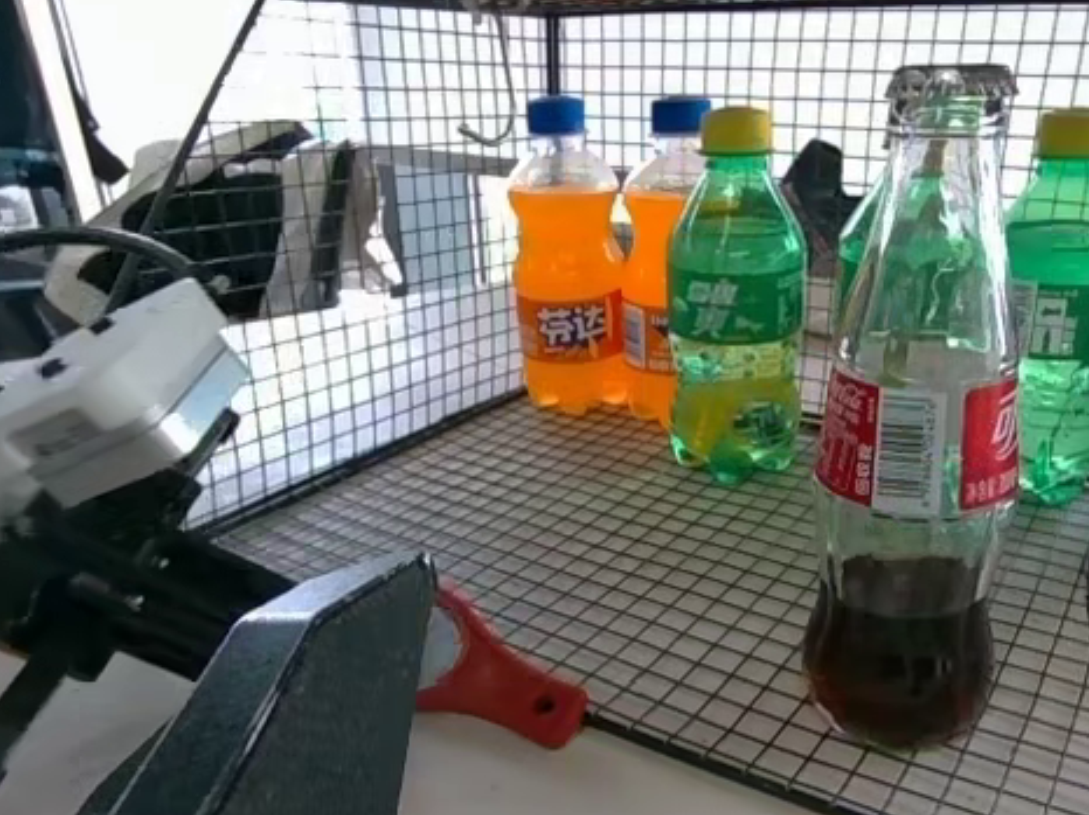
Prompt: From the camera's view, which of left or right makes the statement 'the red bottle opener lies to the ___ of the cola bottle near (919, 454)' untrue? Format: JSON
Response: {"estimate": "right"}

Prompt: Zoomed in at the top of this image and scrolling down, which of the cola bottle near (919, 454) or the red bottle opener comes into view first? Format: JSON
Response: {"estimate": "the cola bottle"}

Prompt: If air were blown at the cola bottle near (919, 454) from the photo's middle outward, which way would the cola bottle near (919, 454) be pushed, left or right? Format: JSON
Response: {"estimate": "right"}

